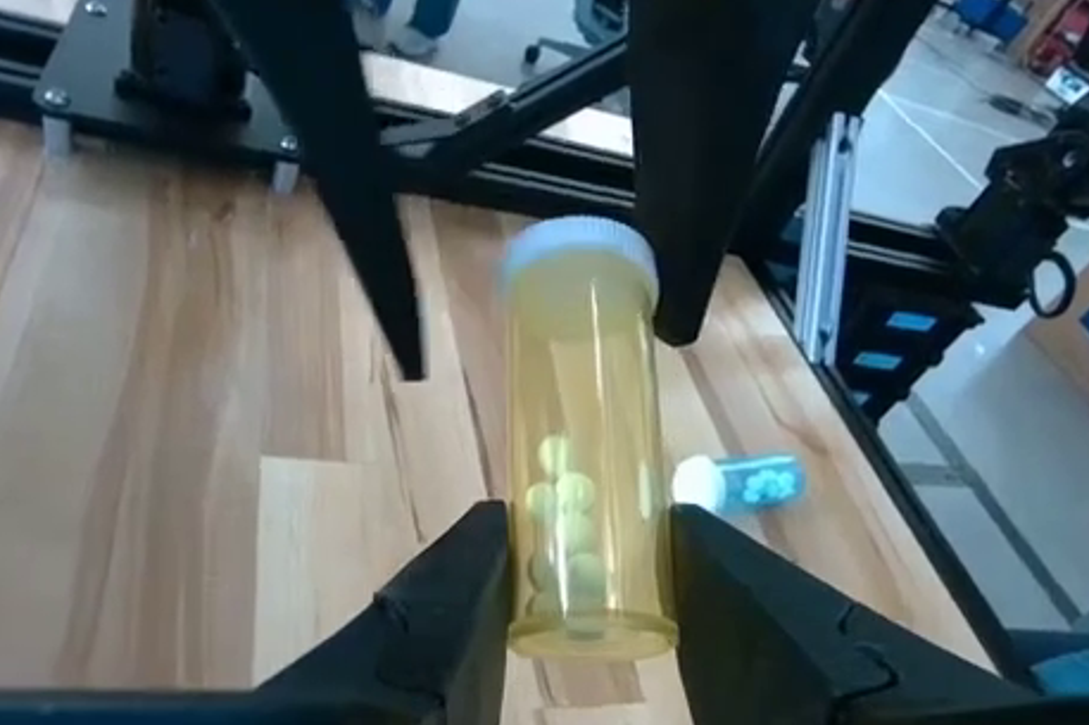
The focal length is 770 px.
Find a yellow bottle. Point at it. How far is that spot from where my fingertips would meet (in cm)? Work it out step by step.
Where the fingertips would meet: pixel (602, 542), depth ≈ 11.0 cm
Yellow bottle: pixel (583, 426), depth ≈ 10.7 cm
Forward = object depth - fingertip depth = 10.7 - 11.0 = -0.3 cm
Right of the fingertips ≈ -0.3 cm
Down from the fingertips ≈ -1.6 cm
Distance = √(forward² + right² + down²) = √((-0.3)² + (-0.3)² + (-1.6)²) = 1.7 cm
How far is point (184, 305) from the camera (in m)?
0.33
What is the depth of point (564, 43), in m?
2.89
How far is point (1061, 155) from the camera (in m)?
0.54
